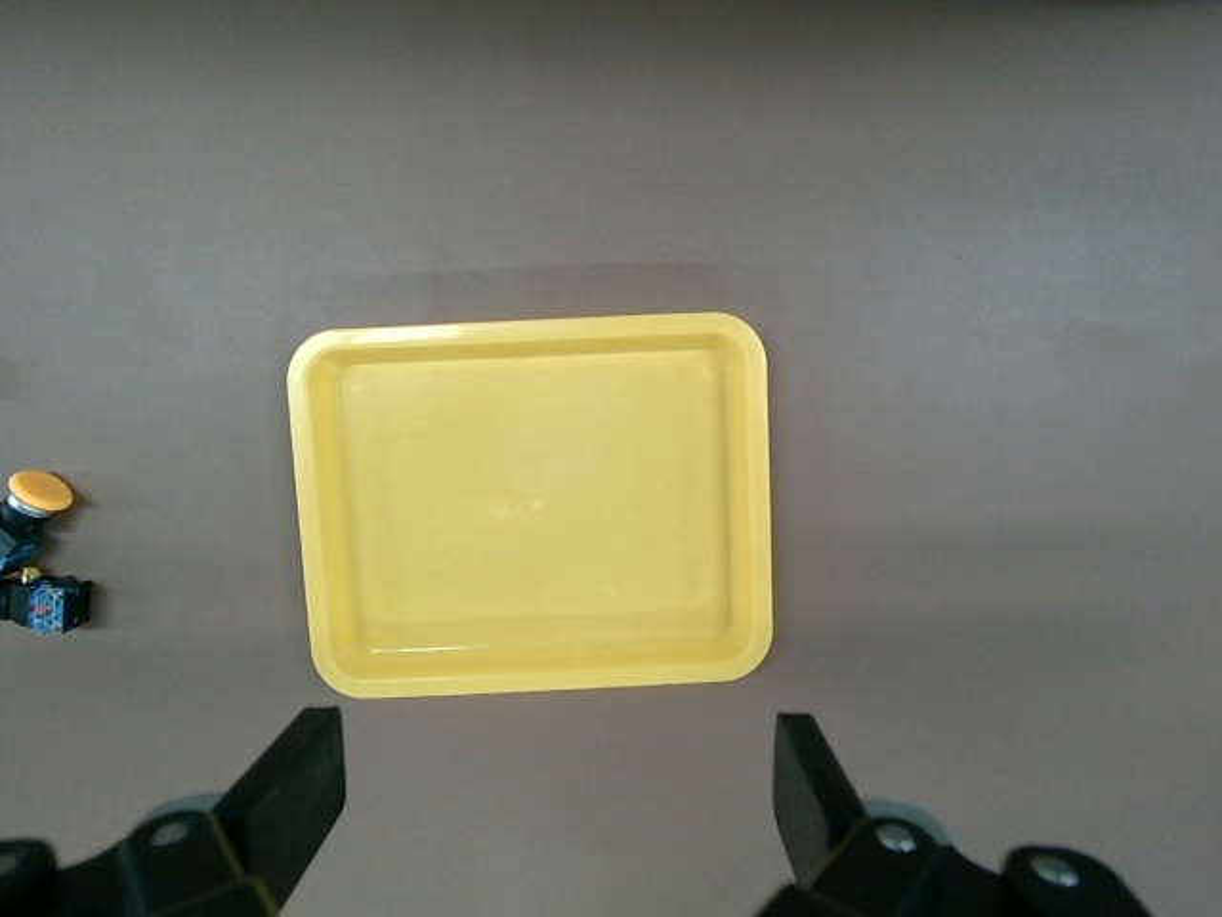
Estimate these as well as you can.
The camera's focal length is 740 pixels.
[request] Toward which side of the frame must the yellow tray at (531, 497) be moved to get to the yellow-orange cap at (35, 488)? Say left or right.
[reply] Left.
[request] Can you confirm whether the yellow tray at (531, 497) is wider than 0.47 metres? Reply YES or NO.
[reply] NO.
